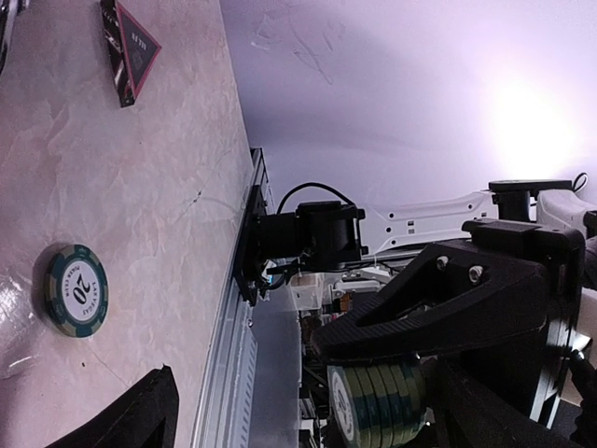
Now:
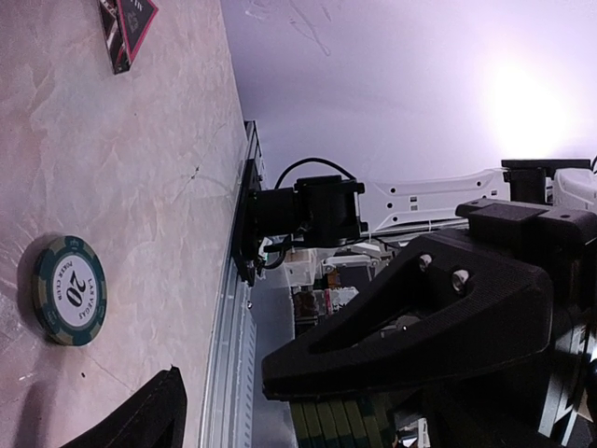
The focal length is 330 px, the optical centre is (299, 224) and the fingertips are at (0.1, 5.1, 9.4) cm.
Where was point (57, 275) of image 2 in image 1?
[66, 276]
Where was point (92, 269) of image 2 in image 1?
[97, 274]
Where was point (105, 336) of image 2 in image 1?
[105, 334]
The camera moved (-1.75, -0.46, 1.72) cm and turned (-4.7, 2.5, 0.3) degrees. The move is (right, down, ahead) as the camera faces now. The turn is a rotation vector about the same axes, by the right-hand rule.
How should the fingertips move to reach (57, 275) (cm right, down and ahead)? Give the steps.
In image 1: (66, 276)
Lens distortion: large, but it mostly cancels out here
Corrected for the turn = (66, 276) rotated by (4.7, -2.5, -0.3) degrees = (46, 251)
Disparity in y = 251 − 275 = -24 px
Pixels from centre = 251 − 224 = 27 px
Depth = (focal length × move down − pixels from centre × move ahead) / disparity = (330 × (-0.46) − 27 × 1.72) / (-24) = (-151.8 − 46.44) / (-24) = -198.24 / (-24) = 8.3 cm
Right of the camera ≈ -7.5 cm
Down from the camera ≈ 1.6 cm
Offset = (right, down, depth) − fingertips = (-7.5, 1.6, 8.3) − (0.1, 5.1, 9.4) = (-7.6, -3.5, -1.1) cm
Would the fingertips close on that exact spot? no
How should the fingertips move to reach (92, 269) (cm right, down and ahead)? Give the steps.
In image 1: (97, 274)
Lens distortion: too large to triangulate
Depth ≈ 11.0 cm
Right of the camera ≈ -8.0 cm
Down from the camera ≈ 1.7 cm
Offset = (right, down, depth) − fingertips = (-8.0, 1.7, 11.0) − (0.1, 5.1, 9.4) = (-8.1, -3.4, 1.6) cm
Would the fingertips close on that exact spot? no
